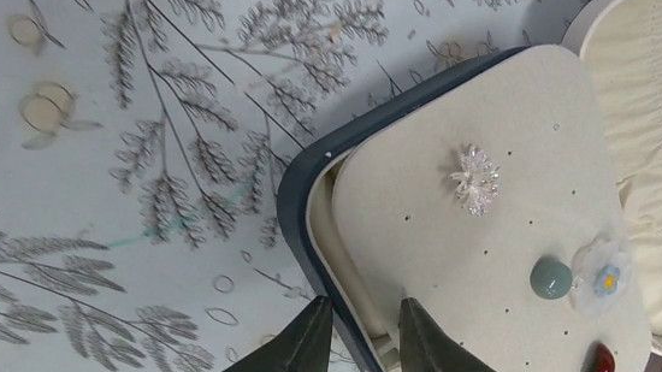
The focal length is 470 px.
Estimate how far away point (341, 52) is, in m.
0.15
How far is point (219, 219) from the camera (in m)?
0.15
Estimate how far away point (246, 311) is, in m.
0.16
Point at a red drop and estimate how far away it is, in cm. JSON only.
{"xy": [600, 370], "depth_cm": 18.5}
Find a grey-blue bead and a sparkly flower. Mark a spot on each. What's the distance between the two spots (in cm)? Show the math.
Grey-blue bead: at (551, 276), depth ~ 16.3 cm
Sparkly flower: at (477, 189), depth ~ 14.7 cm
Gap in the image plane ~ 4.1 cm
Depth gap = 16.3 - 14.7 = 1.6 cm
Straight-line distance = sqrt(gap in the image plane**2 + depth gap**2) = sqrt(4.1**2 + 1.6**2) = 4.4 cm
